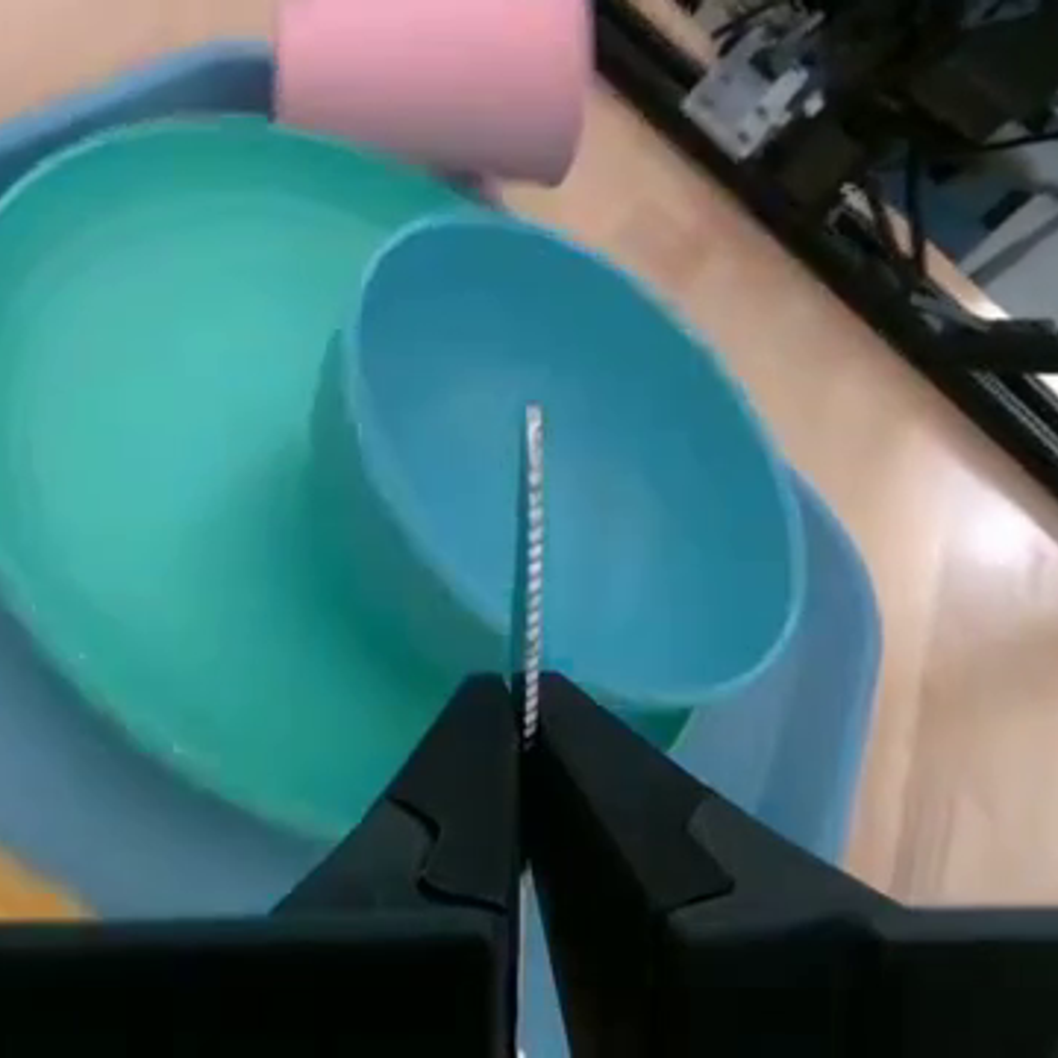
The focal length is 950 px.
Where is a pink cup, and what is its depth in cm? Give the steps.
Location: (445, 83)
Edge pixels: (277, 92), (586, 92)
Size in the image = 586 − 277 = 309 px
Actual size ≈ 11.3 cm
Depth = focal length × actual size / size in the image = 950 × 11.3 / 309 = 34.7 cm
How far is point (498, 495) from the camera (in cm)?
31.4
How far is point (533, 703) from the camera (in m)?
0.094
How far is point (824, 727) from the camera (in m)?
0.366
